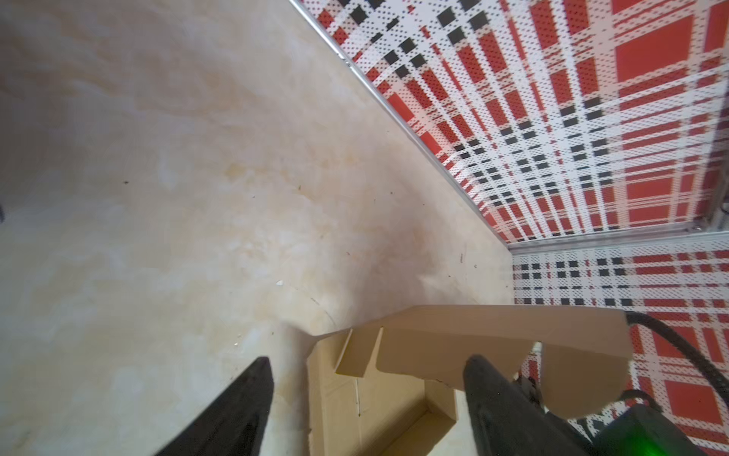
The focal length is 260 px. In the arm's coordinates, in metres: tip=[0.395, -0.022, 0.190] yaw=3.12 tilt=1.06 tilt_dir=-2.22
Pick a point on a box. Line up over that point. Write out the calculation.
Box: pixel (376, 395)
Where the gripper would land: (209, 342)
Offset right in the image: about 0.206 m
Offset up in the image: about -0.073 m
Image right, in the arm's axes = (cos(yaw), sin(yaw)) = (cos(3.12), sin(3.12)) = (-1.000, 0.022)
Image up, in the arm's axes = (-sin(yaw), cos(yaw)) = (-0.022, -1.000)
Move = offset right * image right + offset up * image up = 0.206 * (-1.000, 0.022) + (-0.073) * (-0.022, -1.000) = (-0.204, 0.078) m
Goal = tip + move = (0.395, -0.022) + (-0.204, 0.078) = (0.191, 0.056) m
Length of the move = sqrt((-0.204)^2 + 0.078^2) = 0.218 m
Lined up before moving (within 0.02 m)? 0.218 >= 0.02, so no
